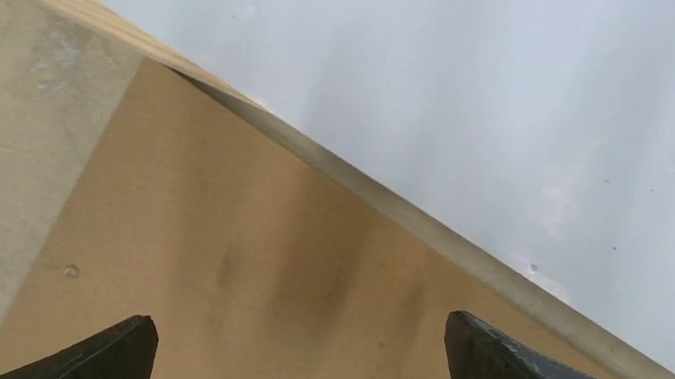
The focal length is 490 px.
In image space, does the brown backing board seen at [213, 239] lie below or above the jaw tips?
Above.

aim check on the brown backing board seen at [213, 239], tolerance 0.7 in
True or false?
False.

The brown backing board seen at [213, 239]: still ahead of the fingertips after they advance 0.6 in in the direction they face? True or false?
True.

